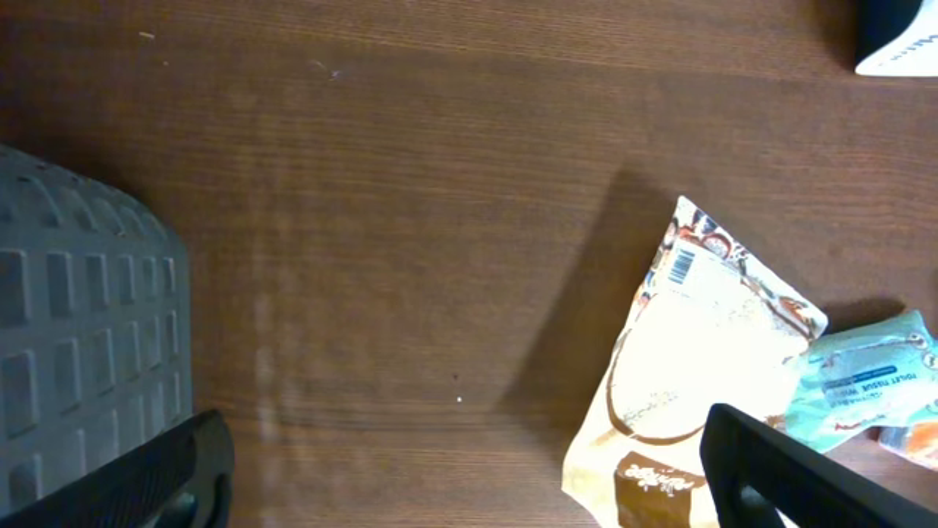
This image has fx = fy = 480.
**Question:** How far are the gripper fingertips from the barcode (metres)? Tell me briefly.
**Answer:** Close to 0.271 m.

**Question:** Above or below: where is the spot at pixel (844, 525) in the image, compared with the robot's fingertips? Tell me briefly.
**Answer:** The spot at pixel (844, 525) appears below the robot's fingertips in the image.

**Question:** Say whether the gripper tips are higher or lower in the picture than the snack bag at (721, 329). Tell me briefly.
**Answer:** The gripper tips are lower in the picture.

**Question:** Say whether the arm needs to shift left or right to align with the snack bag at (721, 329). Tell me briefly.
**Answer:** Right, I think.

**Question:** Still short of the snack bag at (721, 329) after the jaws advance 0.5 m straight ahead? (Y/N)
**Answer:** N

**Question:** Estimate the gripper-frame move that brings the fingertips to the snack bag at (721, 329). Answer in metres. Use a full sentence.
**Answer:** The gripper should go 0.168 m right, 0.106 m down and 0.196 m forward.

